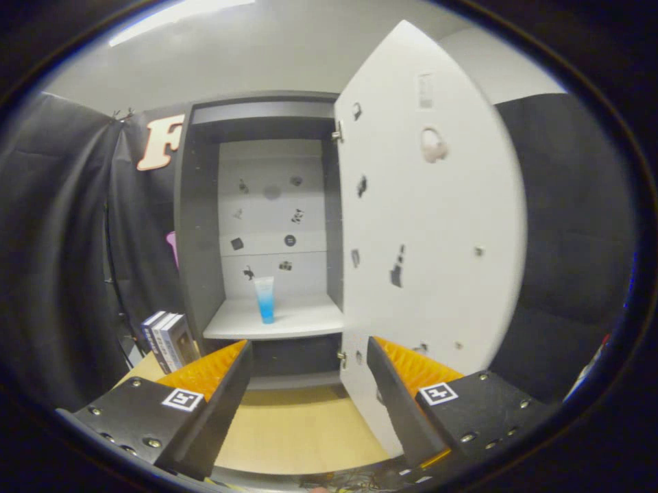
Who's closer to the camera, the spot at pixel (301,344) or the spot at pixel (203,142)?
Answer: the spot at pixel (203,142)
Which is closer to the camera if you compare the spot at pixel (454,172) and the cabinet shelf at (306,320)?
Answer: the spot at pixel (454,172)
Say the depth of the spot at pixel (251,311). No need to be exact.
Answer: 23 in
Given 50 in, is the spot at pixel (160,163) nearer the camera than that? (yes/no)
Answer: yes
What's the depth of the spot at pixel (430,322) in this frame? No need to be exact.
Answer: 8 in
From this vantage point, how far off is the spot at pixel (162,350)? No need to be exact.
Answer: 20 in
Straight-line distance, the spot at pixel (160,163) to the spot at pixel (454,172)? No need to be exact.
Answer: 35 in
